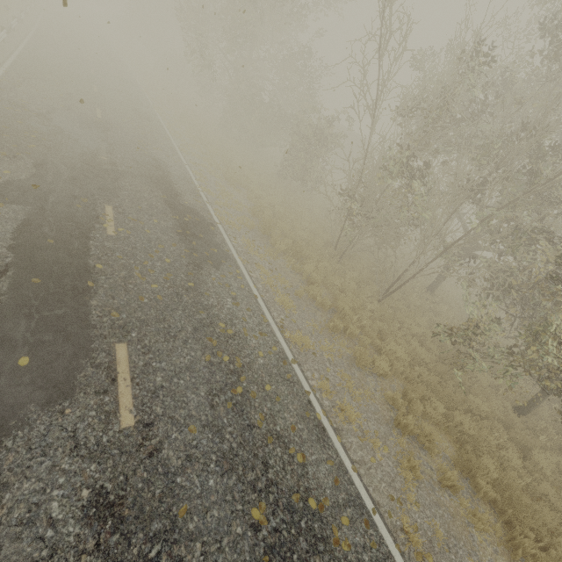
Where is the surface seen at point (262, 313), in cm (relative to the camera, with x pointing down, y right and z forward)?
(90, -49, 767)

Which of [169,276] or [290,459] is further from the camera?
[169,276]

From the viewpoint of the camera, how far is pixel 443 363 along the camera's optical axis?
10586mm

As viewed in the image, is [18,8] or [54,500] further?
[18,8]

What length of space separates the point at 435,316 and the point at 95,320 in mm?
14158

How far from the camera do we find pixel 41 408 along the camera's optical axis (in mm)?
3781

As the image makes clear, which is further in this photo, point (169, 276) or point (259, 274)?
point (259, 274)

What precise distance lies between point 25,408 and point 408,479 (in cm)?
681

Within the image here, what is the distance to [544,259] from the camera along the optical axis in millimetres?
8273

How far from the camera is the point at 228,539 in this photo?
3609 mm

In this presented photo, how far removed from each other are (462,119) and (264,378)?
1226 cm

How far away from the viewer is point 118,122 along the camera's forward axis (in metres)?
14.1

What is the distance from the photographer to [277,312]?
27.2ft

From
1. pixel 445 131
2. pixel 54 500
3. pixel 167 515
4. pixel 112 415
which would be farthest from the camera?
pixel 445 131

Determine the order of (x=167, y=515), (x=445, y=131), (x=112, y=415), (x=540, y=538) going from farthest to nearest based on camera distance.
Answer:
(x=445, y=131) > (x=540, y=538) > (x=112, y=415) > (x=167, y=515)

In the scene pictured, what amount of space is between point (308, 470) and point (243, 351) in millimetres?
2549

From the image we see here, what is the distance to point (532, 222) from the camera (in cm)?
803

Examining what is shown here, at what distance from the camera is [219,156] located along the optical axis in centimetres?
1892

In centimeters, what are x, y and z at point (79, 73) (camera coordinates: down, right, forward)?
(-1325, -1285, 1792)

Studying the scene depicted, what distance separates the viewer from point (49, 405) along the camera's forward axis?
12.6 ft

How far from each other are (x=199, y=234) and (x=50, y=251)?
415cm

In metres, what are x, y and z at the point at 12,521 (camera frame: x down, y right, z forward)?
(2.51, -2.81, 2.94)
